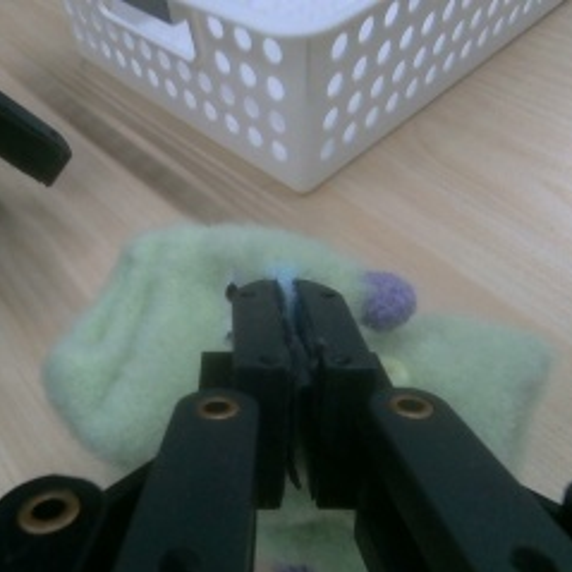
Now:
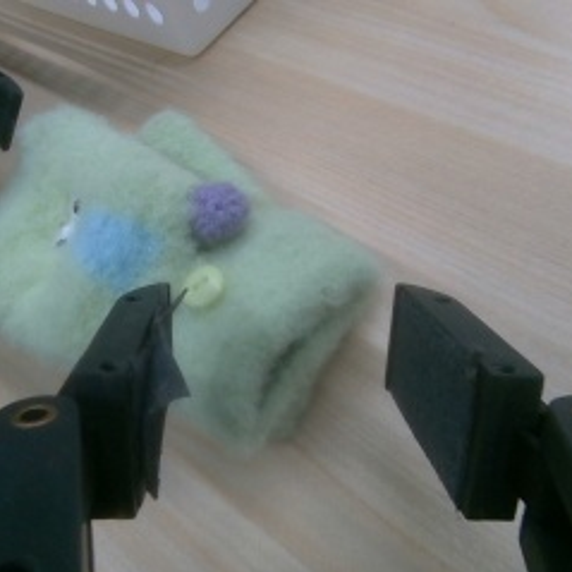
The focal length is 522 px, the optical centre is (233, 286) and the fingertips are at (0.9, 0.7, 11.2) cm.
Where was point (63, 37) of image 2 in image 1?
[171, 137]
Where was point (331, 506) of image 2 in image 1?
out of view
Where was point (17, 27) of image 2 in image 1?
[120, 111]
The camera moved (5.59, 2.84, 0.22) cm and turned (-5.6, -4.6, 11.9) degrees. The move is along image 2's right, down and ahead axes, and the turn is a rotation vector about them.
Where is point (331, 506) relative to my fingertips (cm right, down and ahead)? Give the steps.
Match in image 1: out of view, so can't triangulate
Depth by eye ≈ 13.2 cm
Right of the camera = (x − centre x) × depth ÷ focal length = (331 − 233) × 13.2 ÷ 522 = 2.5 cm
Down from the camera = (y − centre y) × depth ÷ focal length = (506 − 286) × 13.2 ÷ 522 = 5.6 cm
From the fingertips = (right, down, depth) − fingertips = (2.5, 5.6, 13.2) − (0.9, 0.7, 11.2) = (1.6, 4.9, 2.0) cm
Is that point where the fingertips would close? no
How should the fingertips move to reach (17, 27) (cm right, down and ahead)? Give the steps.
Match in image 1: (120, 111)
Lens distortion: small
With the camera's turn undone = (120, 111) rotated by (5.6, 4.6, -11.9) degrees = (120, 80)
Parallax in x = 120 − 17 = 103 px
Pixels from centre = 120 − 233 = -113 px
Depth = (focal length × move right − pixels from centre × move ahead) ÷ parallax = (522 × 5.59 − (-113) × 0.22) ÷ 103 = (2917.98 − (-24.86)) ÷ 103 = 2942.84 ÷ 103 = 28.6 cm
Right of the camera ≈ -11.9 cm
Down from the camera ≈ -14.4 cm
From the fingertips = (right, down, depth) − fingertips = (-11.9, -14.4, 28.6) − (0.9, 0.7, 11.2) = (-12.8, -15.1, 17.4) cm
Is that point where the fingertips would close? no
